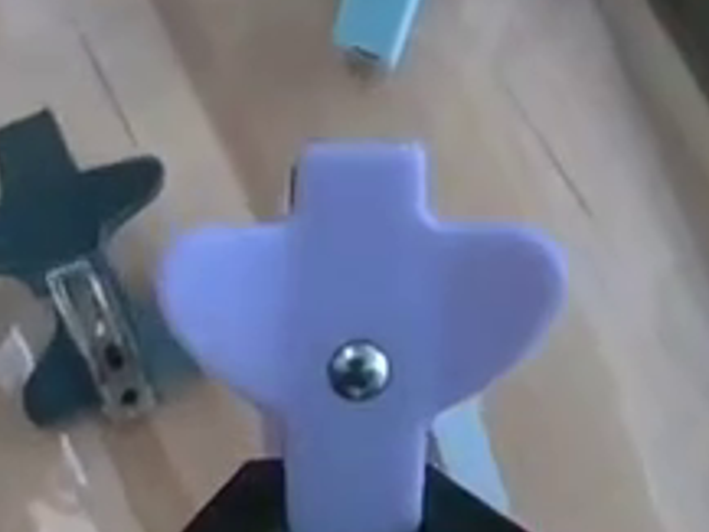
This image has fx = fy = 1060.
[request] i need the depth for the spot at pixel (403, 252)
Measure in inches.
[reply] 3.4 in
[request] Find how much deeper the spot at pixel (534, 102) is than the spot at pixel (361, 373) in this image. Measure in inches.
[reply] 5.4 in
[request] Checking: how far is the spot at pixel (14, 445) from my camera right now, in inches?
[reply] 7.5 in
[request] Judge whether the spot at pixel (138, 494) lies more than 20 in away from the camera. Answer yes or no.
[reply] No
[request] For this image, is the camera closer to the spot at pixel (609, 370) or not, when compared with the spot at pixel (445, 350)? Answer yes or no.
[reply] No
